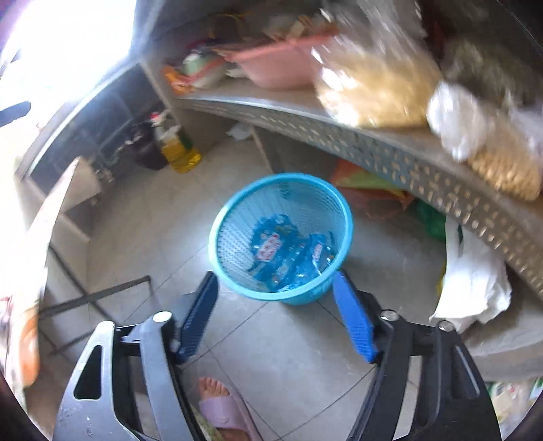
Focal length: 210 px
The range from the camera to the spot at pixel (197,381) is 40.1 centimetres.
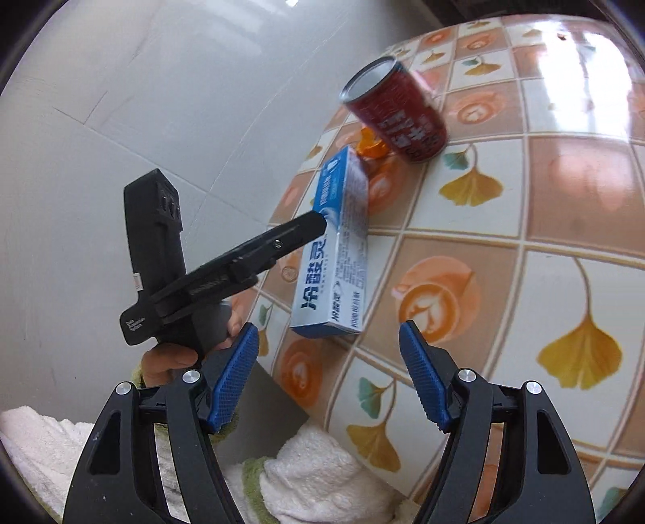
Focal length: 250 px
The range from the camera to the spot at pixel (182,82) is 28.1 centimetres.
